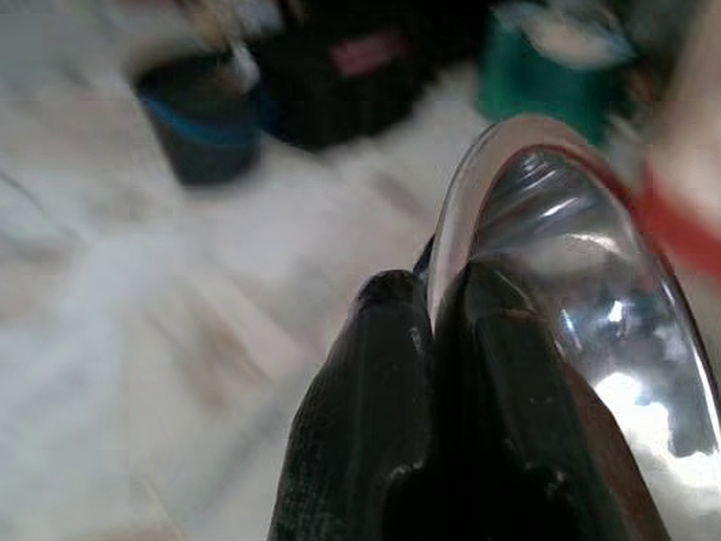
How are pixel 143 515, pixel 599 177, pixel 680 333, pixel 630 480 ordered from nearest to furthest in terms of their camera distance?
pixel 630 480
pixel 599 177
pixel 680 333
pixel 143 515

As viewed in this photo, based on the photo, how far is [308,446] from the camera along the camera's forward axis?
0.205ft

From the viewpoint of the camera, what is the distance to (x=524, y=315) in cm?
7.3

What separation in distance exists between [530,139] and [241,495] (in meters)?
0.865

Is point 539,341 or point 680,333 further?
point 680,333

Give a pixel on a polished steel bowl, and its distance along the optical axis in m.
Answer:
(596, 364), 0.187 m

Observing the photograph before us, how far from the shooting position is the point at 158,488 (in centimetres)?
88.6

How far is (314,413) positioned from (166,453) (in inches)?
37.14

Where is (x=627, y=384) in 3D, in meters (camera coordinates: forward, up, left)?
(0.191, -0.041, -0.094)

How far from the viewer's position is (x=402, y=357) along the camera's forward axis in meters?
0.066

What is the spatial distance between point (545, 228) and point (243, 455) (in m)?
0.837

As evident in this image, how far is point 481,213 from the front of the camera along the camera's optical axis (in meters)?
0.099

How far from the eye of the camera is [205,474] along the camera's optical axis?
89.3cm

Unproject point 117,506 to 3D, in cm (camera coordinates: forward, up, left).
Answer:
(87.5, -35.9, 36.8)

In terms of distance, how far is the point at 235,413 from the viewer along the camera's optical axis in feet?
3.112

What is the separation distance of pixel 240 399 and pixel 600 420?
3.129ft

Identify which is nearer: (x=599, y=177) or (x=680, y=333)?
(x=599, y=177)

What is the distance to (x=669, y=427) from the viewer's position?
19.0 centimetres
